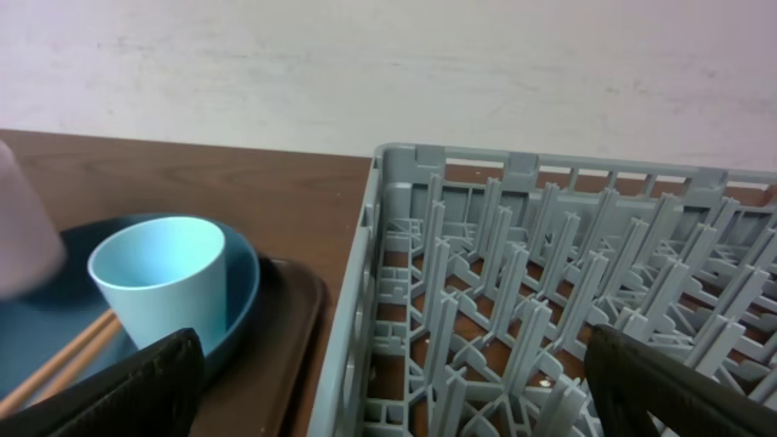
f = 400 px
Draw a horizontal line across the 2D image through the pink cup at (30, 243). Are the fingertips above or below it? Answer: below
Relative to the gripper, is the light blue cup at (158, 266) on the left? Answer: yes
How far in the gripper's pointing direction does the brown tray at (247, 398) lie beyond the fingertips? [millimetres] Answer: 110 millimetres
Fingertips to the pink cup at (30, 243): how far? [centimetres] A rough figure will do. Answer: 31 centimetres
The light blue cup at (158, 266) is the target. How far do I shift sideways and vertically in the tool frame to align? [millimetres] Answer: 159 millimetres to the left / 74 millimetres down
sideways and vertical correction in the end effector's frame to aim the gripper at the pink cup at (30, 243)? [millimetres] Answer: 255 millimetres to the left / 62 millimetres down
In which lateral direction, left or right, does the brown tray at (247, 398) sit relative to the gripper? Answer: left
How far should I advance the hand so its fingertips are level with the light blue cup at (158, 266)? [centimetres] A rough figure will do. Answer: 16 centimetres
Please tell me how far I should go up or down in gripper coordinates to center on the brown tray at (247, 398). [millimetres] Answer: 142 millimetres down
